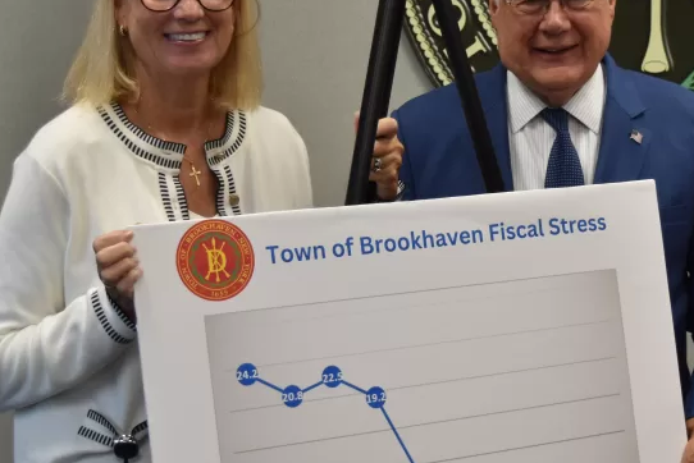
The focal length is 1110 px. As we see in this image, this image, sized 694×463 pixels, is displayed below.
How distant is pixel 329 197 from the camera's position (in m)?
2.55

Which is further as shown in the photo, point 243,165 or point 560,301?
point 243,165

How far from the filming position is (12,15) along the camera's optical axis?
7.69ft

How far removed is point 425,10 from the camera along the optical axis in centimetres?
247

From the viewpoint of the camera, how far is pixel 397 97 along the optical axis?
2526 millimetres

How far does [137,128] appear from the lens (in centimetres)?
161

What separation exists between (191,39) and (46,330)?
447mm

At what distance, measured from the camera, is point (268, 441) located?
1318 mm

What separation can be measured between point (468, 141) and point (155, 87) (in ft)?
1.56

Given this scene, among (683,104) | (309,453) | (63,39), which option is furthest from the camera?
(63,39)

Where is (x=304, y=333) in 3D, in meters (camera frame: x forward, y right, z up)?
(1.34, -0.05, -0.12)

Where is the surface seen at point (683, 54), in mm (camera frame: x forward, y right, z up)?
(2562, 794, 420)

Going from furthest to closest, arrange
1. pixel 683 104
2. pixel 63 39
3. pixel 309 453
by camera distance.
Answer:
pixel 63 39 → pixel 683 104 → pixel 309 453

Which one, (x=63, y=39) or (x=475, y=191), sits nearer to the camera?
(x=475, y=191)

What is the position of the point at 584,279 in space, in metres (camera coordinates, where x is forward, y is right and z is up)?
(1.43, 0.31, -0.06)

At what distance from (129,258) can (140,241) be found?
30 millimetres

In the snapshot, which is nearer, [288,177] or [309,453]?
[309,453]

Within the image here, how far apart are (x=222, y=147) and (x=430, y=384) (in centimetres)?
51

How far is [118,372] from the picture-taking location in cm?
156

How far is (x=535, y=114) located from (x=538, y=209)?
33 cm

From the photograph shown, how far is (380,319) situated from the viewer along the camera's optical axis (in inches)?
53.7

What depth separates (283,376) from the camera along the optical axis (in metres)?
1.33

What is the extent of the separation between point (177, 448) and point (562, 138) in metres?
0.76
